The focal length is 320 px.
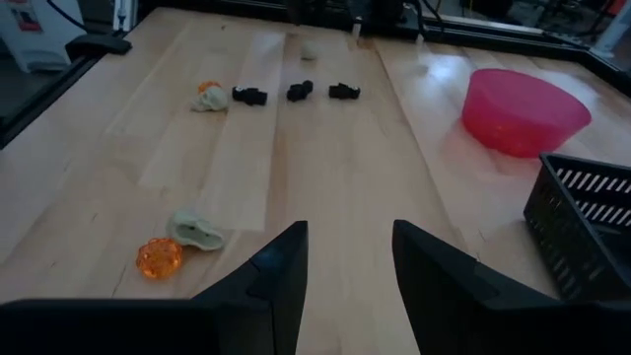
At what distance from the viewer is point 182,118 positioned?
0.292 metres

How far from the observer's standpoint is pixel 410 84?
41.1 cm

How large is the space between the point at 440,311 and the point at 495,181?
25.3cm

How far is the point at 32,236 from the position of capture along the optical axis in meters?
0.188

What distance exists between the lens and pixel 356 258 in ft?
0.680

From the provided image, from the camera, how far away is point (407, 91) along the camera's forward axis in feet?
1.297

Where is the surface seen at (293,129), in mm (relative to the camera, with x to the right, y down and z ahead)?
(-24, -46, 303)

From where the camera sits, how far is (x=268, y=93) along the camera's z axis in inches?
13.61

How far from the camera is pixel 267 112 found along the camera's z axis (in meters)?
0.318

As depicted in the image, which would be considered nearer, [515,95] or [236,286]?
[236,286]

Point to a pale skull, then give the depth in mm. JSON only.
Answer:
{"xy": [209, 95], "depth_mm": 301}

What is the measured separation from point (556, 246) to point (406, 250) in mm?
181

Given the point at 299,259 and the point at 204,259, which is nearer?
the point at 299,259

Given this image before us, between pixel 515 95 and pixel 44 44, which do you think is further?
pixel 44 44

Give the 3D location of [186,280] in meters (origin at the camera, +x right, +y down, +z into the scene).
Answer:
(-0.075, 0.058, 0.181)

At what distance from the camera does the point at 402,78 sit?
42.0cm

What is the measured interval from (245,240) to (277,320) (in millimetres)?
148

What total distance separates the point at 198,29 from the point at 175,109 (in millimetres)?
211
